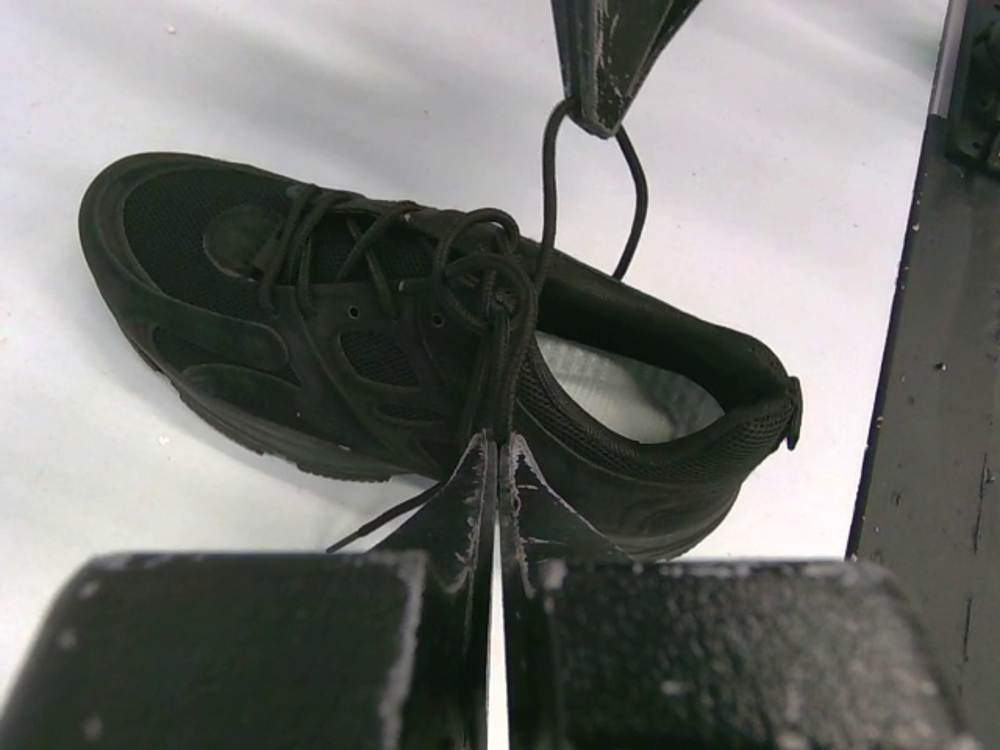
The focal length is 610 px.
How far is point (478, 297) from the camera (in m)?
0.180
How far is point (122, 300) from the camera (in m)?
0.223
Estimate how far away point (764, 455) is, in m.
0.185
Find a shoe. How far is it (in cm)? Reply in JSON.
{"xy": [349, 332], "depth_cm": 20.2}
